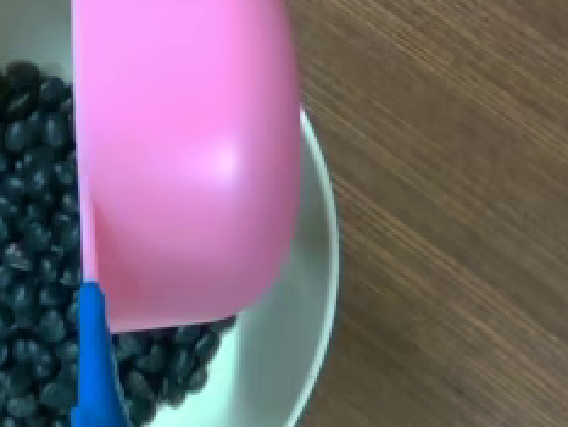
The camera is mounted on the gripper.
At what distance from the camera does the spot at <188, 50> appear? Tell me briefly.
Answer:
Roughly 4.5 inches.
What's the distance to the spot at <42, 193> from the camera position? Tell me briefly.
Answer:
9.2 inches.
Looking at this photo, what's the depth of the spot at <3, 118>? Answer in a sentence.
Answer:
Its depth is about 9.5 inches.
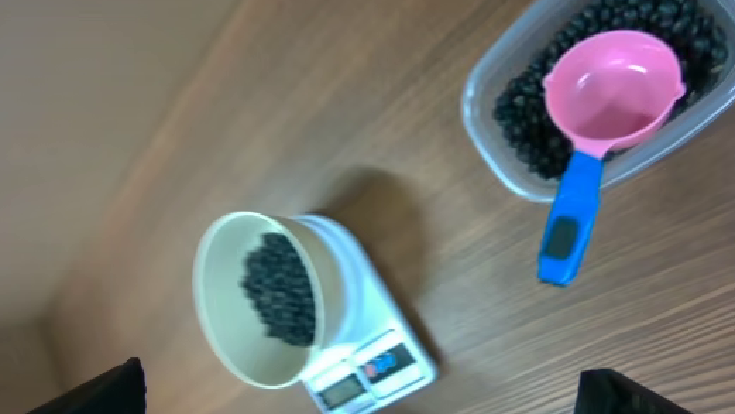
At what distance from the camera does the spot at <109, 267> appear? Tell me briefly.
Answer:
Roughly 30.5 inches.
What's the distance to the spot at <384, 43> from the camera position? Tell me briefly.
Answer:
17.4 inches.
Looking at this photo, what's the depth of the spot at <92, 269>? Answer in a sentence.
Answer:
Its depth is about 31.9 inches.
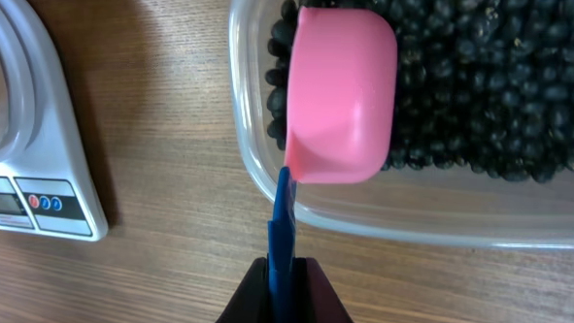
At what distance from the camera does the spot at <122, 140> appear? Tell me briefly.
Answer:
Roughly 9.8 inches.
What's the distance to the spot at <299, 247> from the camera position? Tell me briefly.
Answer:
9.0 inches.
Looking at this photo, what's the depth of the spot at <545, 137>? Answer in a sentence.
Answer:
Its depth is about 5.1 inches.
